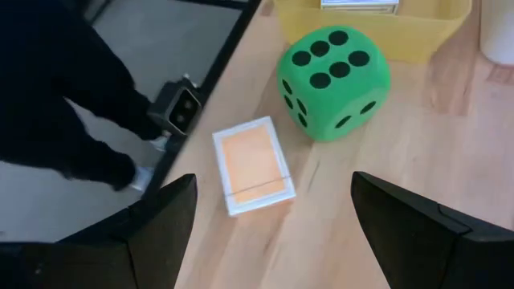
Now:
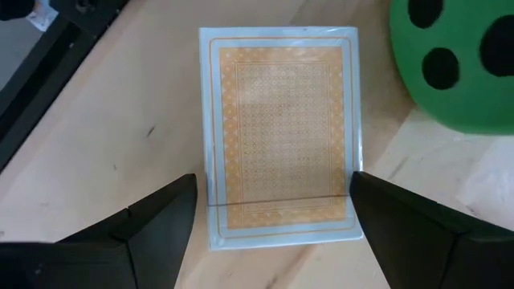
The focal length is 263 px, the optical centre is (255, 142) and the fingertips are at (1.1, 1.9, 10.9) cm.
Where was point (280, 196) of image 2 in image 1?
[255, 184]
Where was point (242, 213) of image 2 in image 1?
[241, 195]
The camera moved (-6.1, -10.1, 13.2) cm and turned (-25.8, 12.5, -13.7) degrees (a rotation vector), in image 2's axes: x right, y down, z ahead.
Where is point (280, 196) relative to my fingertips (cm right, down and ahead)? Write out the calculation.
Same point in image 1: (255, 184)
Lens distortion: small
With the camera's turn undone = (255, 184) rotated by (25.8, -12.5, 13.7) degrees = (200, 54)
Parallax in y = 54 - 196 = -142 px
Pixels from centre = 54 - 142 = -88 px
Depth = (focal length * move down - pixels from centre * move ahead) / parallax = (263 * (-10.1) - (-88) * 13.2) / (-142) = (-2656.3 - (-1161.6)) / (-142) = -1494.7 / (-142) = 10.5 cm
Right of the camera = (x - centre x) * depth / focal length = (280 - 255) * 10.5 / 263 = 1.0 cm
Down from the camera = (y - centre y) * depth / focal length = (196 - 142) * 10.5 / 263 = 2.2 cm
Offset = (right, down, depth) - fingertips = (1.0, 2.2, 10.5) - (1.1, 1.9, 10.9) = (-0.1, 0.3, -0.4) cm
Would the fingertips close on that exact spot? yes
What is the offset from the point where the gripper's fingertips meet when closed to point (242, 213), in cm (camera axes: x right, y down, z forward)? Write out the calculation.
Same point in image 1: (241, 195)
Lens distortion: small
With the camera's turn undone = (241, 195) rotated by (25.8, -12.5, 13.7) degrees = (182, 62)
Parallax in y = 62 - 213 = -151 px
Pixels from centre = 62 - 142 = -80 px
Depth = (focal length * move down - pixels from centre * move ahead) / parallax = (263 * (-10.1) - (-80) * 13.2) / (-151) = (-2656.3 - (-1056)) / (-151) = -1600.3 / (-151) = 10.6 cm
Right of the camera = (x - centre x) * depth / focal length = (242 - 255) * 10.6 / 263 = -0.5 cm
Down from the camera = (y - centre y) * depth / focal length = (213 - 142) * 10.6 / 263 = 2.9 cm
Offset = (right, down, depth) - fingertips = (-0.5, 2.9, 10.6) - (1.1, 1.9, 10.9) = (-1.6, 1.0, -0.3) cm
Would the fingertips close on that exact spot? yes
